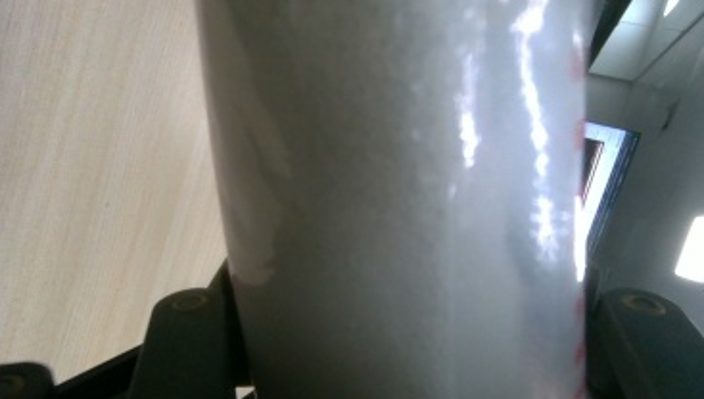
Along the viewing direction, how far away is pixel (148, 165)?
0.22 m
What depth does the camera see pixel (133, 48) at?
0.19 m
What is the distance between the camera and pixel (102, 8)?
0.17 m
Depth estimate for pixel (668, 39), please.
2.94 m
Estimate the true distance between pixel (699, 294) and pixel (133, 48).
3.23 m
